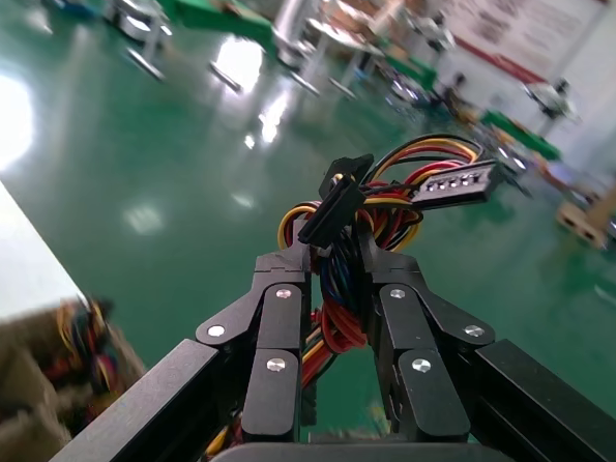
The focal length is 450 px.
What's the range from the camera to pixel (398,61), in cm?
Roughly 642.7 cm.
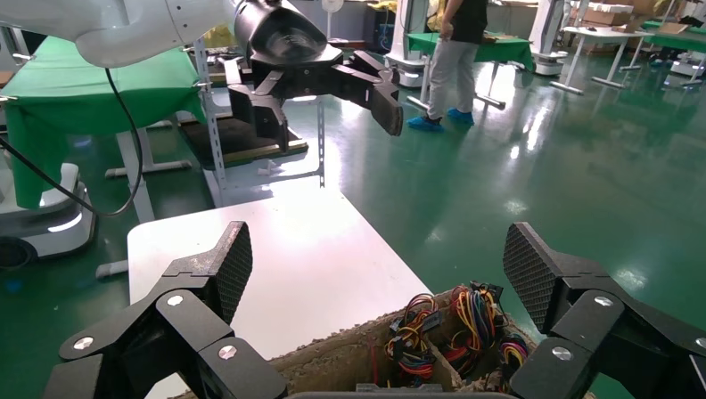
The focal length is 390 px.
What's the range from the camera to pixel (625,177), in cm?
Roughly 283.1 cm.
